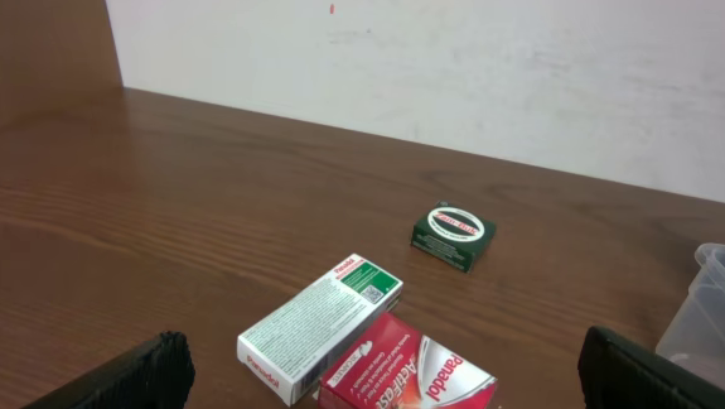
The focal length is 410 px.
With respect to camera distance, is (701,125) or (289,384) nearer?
(289,384)

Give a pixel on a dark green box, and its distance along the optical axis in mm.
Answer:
[455,235], 380 mm

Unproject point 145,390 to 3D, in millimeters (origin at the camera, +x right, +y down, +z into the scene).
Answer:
(-43, 37, 83)

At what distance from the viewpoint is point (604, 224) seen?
471 millimetres

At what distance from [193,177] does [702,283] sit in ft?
1.553

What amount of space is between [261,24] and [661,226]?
0.588 m

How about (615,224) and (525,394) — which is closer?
(525,394)

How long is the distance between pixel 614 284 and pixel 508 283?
0.108m

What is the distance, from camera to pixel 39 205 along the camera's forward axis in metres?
0.404

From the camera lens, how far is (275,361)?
251mm

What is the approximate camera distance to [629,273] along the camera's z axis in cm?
39.7

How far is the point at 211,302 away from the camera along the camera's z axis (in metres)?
0.320

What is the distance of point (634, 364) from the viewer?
0.071 meters

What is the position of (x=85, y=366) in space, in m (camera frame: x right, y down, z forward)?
(-0.177, 0.104, 0.265)

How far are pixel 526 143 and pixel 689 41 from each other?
215 millimetres

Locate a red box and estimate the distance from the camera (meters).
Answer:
(407, 381), 0.243 meters

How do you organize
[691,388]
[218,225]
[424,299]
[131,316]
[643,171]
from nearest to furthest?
1. [691,388]
2. [131,316]
3. [424,299]
4. [218,225]
5. [643,171]

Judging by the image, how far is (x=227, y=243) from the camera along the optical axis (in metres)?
0.382

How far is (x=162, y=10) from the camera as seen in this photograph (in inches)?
24.16
